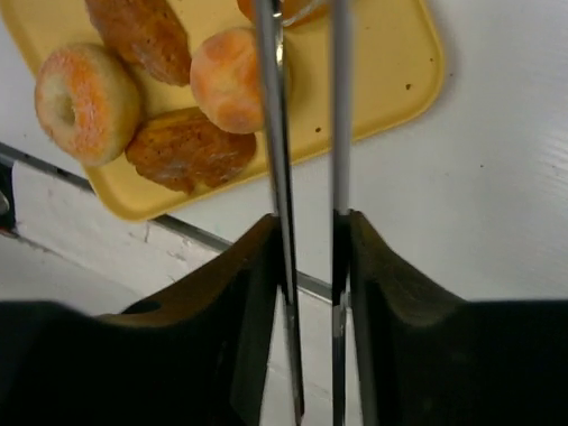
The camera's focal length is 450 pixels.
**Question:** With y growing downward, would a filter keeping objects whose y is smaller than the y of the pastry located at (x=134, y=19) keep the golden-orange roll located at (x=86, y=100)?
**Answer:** no

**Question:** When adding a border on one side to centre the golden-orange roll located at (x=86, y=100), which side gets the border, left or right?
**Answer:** left

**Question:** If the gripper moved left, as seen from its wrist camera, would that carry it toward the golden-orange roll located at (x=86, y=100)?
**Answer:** yes

